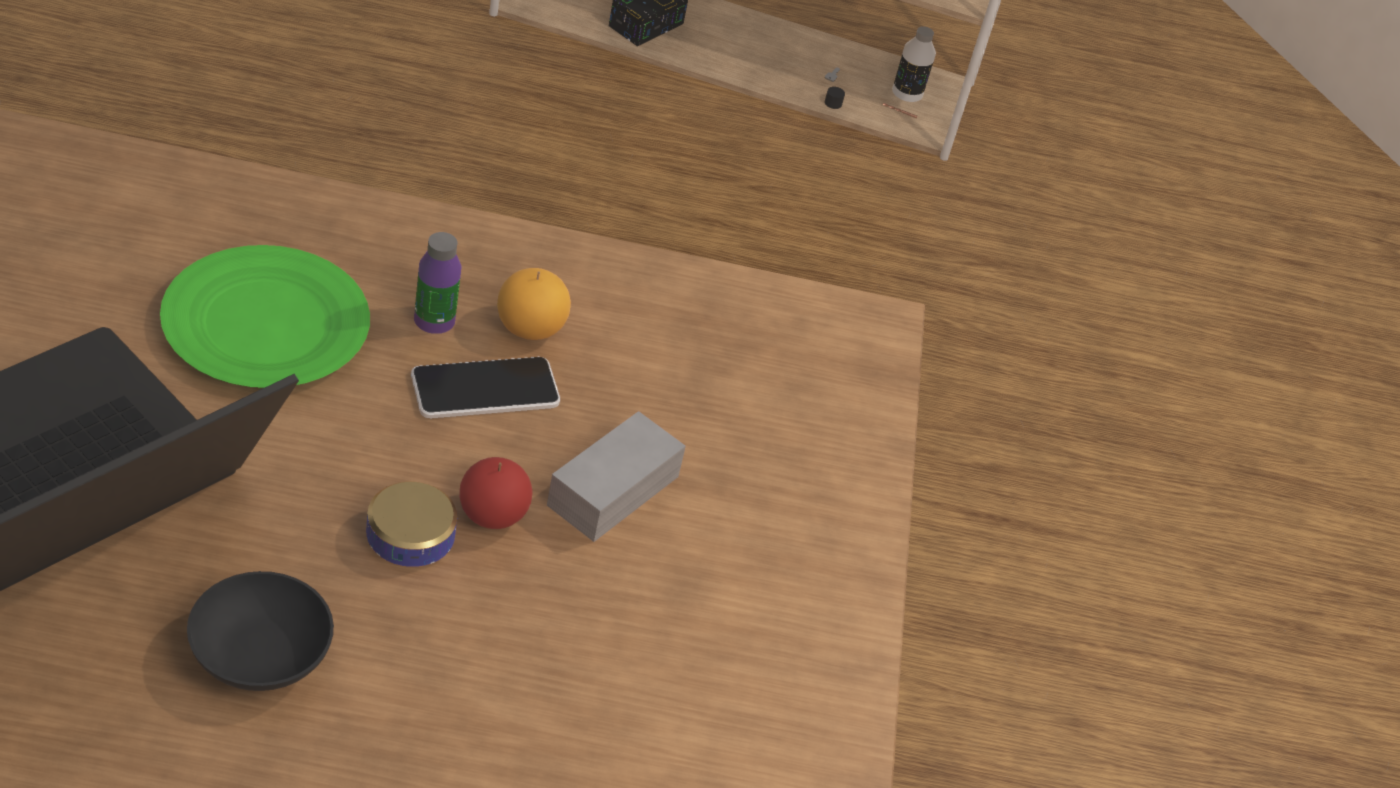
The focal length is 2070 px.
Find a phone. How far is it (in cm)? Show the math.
Pixel: (484, 387)
Edge pixels: (415, 392), (554, 382)
Size in pixels = √((554 − 415)² + (392 − 382)²) = 139 px
Actual size ≈ 14.5 cm
Distance from the camera = focal length × actual size ÷ size in pixels = 2070 × 14.5 ÷ 139 = 215.9 cm
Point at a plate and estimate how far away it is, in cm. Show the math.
Pixel: (264, 315)
Edge pixels: (160, 316), (369, 316)
Size in pixels = 369 − 160 = 209 px
Actual size ≈ 21.3 cm
Distance from the camera = focal length × actual size ÷ size in pixels = 2070 × 21.3 ÷ 209 = 211.0 cm
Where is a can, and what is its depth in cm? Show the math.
Pixel: (411, 524)
Edge pixels: (367, 524), (456, 524)
Size in pixels = 456 − 367 = 89 px
Actual size ≈ 8.4 cm
Distance from the camera = focal length × actual size ÷ size in pixels = 2070 × 8.4 ÷ 89 = 195.4 cm
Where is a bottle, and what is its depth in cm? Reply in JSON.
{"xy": [438, 285], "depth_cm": 214.1}
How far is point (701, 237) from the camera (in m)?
3.357
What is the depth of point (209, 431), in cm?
180.5
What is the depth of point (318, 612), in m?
1.880
